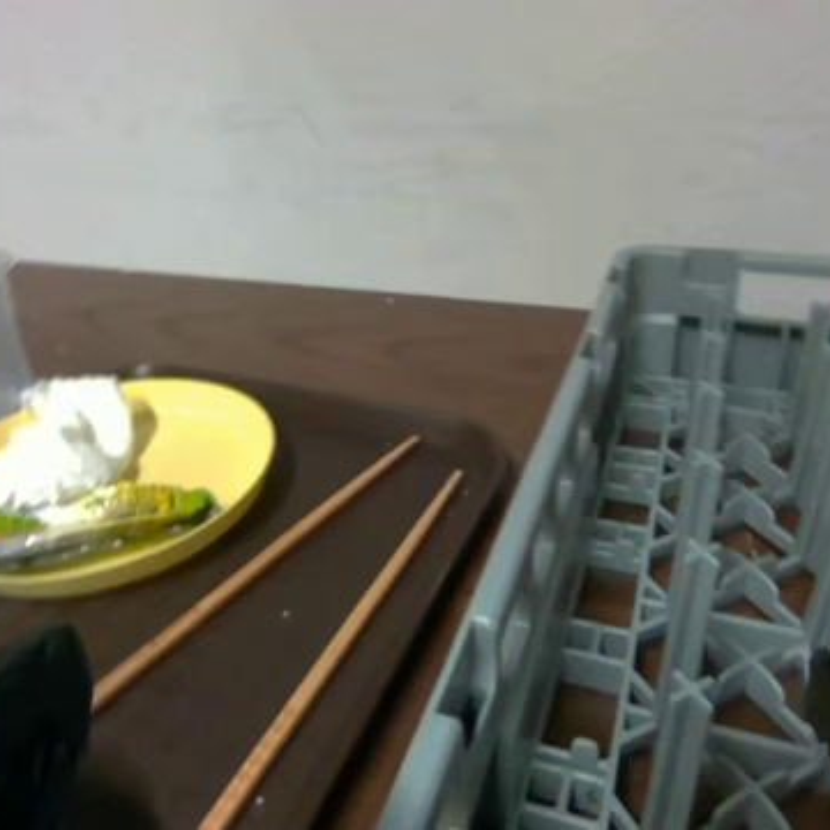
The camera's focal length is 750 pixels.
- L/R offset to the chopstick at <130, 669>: Left by 0.13 m
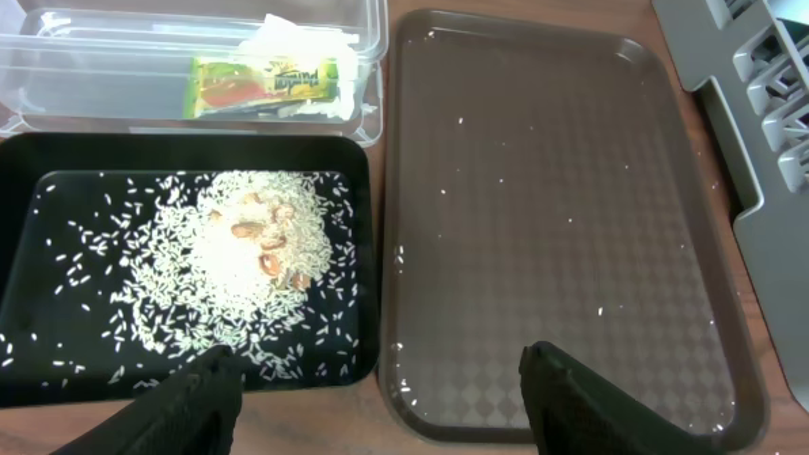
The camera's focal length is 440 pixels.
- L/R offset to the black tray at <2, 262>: Left by 0.26 m
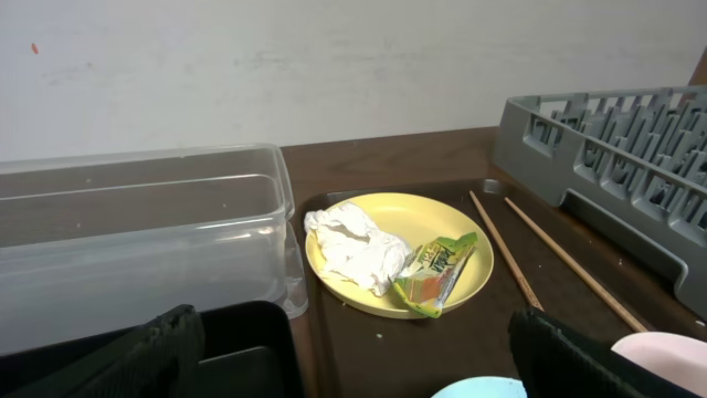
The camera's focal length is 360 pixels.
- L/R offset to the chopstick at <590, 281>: Right by 0.22 m
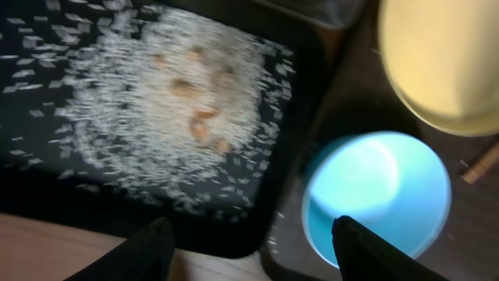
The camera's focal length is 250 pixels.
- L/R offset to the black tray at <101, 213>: Left by 0.12 m
